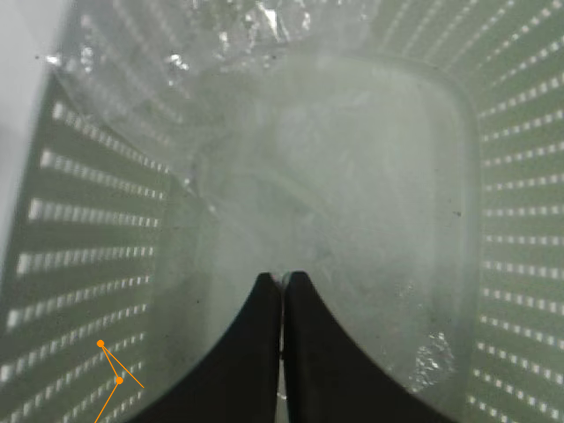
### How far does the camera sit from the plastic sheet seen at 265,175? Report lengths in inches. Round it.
7 inches.

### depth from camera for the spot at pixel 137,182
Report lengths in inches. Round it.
6 inches.

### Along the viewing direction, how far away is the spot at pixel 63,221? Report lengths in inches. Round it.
4 inches.

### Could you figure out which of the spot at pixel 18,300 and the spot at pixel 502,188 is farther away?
The spot at pixel 502,188.

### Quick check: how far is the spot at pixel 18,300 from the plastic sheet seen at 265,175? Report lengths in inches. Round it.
4 inches.

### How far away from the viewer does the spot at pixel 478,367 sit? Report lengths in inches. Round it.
7 inches.

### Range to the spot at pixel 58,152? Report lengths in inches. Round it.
4 inches.

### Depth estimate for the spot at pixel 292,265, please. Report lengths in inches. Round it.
7 inches.

